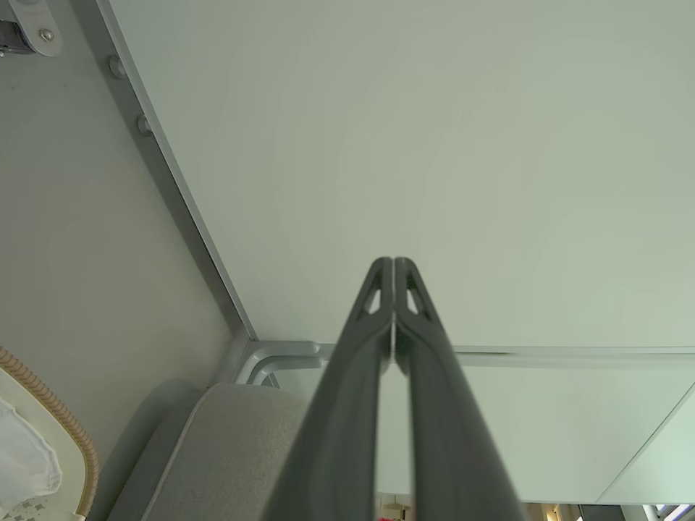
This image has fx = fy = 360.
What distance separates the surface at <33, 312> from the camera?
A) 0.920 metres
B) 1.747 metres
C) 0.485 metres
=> C)
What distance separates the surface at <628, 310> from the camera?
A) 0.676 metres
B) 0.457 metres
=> A)
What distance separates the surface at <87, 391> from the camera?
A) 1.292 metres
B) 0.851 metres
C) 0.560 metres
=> C)
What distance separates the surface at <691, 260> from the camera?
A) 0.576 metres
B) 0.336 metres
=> A)
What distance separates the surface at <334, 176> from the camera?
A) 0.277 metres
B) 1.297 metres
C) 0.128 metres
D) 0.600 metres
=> D)
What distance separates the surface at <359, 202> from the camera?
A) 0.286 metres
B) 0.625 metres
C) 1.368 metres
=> B)
